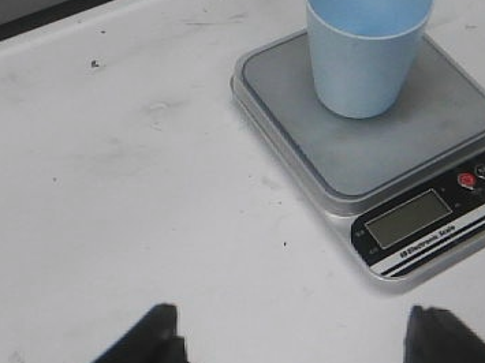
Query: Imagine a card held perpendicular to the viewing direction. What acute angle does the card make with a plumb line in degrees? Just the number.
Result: 54
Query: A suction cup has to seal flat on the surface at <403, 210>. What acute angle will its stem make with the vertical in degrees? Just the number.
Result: 5
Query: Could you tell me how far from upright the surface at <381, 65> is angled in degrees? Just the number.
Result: 11
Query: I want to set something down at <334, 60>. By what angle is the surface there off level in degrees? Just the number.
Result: 80
